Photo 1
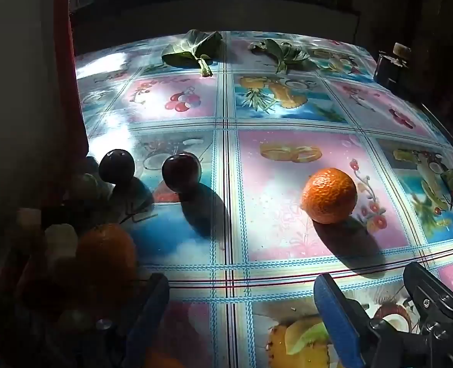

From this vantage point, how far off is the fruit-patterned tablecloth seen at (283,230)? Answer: 14.3 centimeters.
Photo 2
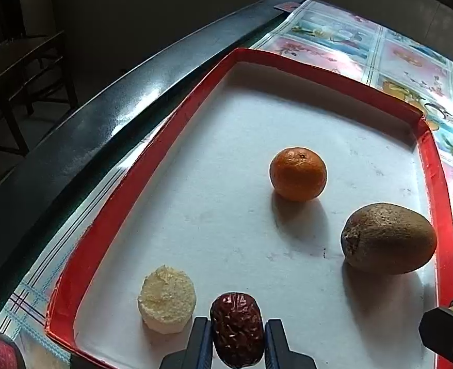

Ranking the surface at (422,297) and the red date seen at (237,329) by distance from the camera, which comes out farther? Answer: The surface at (422,297).
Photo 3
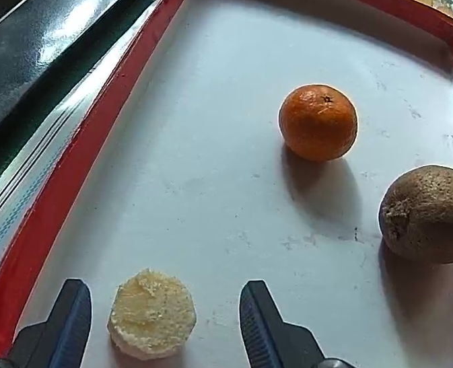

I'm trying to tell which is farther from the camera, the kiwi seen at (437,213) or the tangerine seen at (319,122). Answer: The tangerine.
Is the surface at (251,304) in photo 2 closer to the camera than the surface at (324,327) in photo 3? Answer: Yes.
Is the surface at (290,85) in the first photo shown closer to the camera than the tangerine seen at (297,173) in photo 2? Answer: No.
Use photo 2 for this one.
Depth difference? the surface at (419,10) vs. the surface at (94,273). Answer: 81.0 centimeters.
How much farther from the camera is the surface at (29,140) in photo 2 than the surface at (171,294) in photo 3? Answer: 117.9 centimeters.
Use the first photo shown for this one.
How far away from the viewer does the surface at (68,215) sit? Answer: 14.9 centimeters.
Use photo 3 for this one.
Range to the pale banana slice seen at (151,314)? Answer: 12.0 centimeters.
